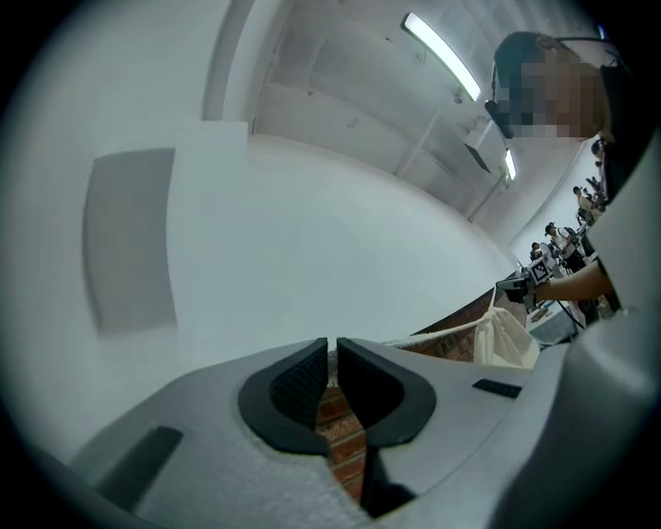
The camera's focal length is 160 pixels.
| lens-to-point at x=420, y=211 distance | 113 centimetres. |
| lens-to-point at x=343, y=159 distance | 133 centimetres. |
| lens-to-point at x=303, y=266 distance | 36 centimetres. |
